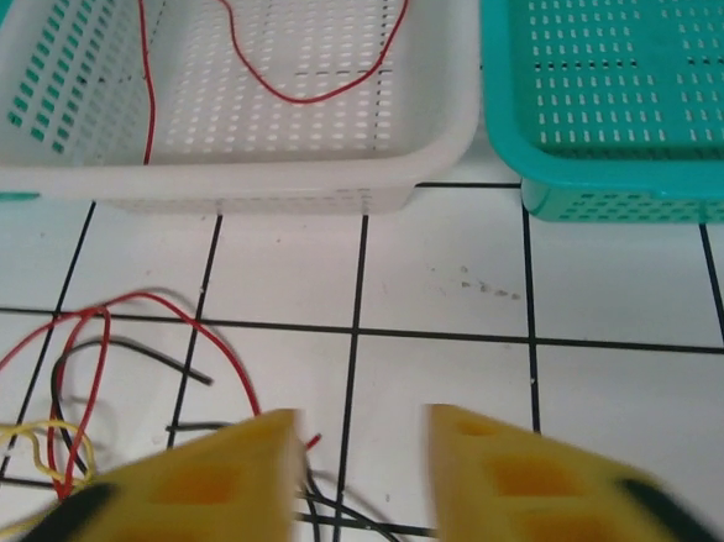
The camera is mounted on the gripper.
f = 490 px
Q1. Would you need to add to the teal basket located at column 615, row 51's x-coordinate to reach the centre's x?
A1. no

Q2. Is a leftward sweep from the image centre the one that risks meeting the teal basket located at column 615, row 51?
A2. no

